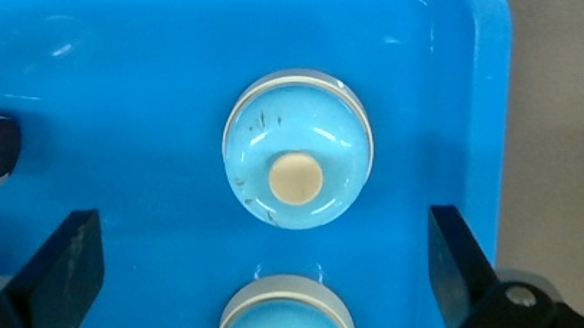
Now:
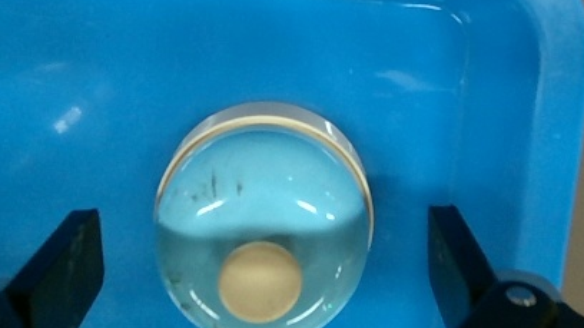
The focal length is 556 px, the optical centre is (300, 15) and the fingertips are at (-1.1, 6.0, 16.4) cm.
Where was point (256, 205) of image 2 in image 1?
[291, 132]
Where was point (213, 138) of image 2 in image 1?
[261, 91]
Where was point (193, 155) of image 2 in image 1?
[248, 103]
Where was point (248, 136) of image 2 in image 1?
[284, 89]
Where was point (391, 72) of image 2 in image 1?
[379, 42]
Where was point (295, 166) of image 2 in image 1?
[317, 108]
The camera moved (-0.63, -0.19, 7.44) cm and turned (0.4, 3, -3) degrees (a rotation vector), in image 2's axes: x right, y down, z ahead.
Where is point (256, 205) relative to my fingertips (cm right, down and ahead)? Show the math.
In image 1: (291, 132)
Lens distortion: small
Without the rotation = (291, 132) rotated by (-0.4, -3, 3) degrees = (256, 135)
Disparity in y = 135 - 205 = -70 px
Pixels from centre = 135 - 15 = 120 px
Depth = (focal length · move down - pixels from centre · move ahead) / disparity = (556 · (-0.19) - 120 · 7.44) / (-70) = (-105.64 - 892.8) / (-70) = -998.44 / (-70) = 14.3 cm
Right of the camera = (x - centre x) · depth / focal length = (256 - 300) · 14.3 / 556 = -1.1 cm
Down from the camera = (y - centre y) · depth / focal length = (205 - 15) · 14.3 / 556 = 4.9 cm
From the fingertips = (right, down, depth) - fingertips = (-1.1, 4.9, 14.3) - (-1.1, 6.0, 16.4) = (0.0, -1.1, -2.1) cm
Between the fingers? maybe
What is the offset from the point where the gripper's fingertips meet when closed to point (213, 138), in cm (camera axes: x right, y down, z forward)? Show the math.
In image 1: (261, 91)
Lens distortion: small
Without the rotation = (261, 91) rotated by (-0.4, -3, 3) degrees = (228, 92)
Disparity in y = 92 - 138 = -46 px
Pixels from centre = 92 - 15 = 77 px
Depth = (focal length · move down - pixels from centre · move ahead) / disparity = (556 · (-0.19) - 77 · 7.44) / (-46) = (-105.64 - 572.88) / (-46) = -678.52 / (-46) = 14.8 cm
Right of the camera = (x - centre x) · depth / focal length = (213 - 300) · 14.8 / 556 = -2.3 cm
Down from the camera = (y - centre y) · depth / focal length = (138 - 15) · 14.8 / 556 = 3.3 cm
From the fingertips = (right, down, depth) - fingertips = (-2.3, 3.3, 14.8) - (-1.1, 6.0, 16.4) = (-1.2, -2.7, -1.6) cm
Between the fingers? no
